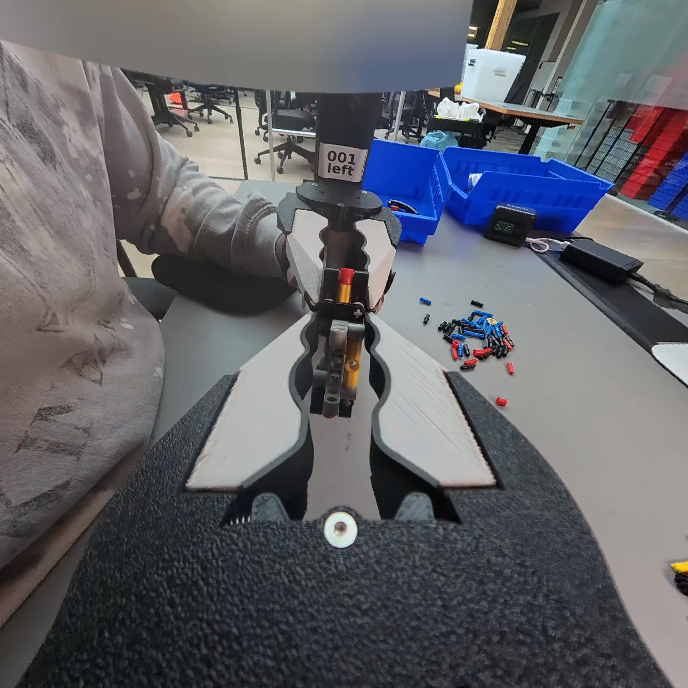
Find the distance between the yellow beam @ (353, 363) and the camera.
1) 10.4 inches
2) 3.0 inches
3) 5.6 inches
3) 5.6 inches
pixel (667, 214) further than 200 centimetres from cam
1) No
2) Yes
2) Yes
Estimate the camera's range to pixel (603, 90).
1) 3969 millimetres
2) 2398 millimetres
1) 3969 millimetres
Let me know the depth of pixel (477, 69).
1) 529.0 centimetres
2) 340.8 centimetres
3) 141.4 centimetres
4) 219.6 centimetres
2) 340.8 centimetres
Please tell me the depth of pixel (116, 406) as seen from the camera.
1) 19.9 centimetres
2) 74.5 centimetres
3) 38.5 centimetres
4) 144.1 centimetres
1) 19.9 centimetres
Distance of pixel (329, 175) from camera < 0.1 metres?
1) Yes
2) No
2) No
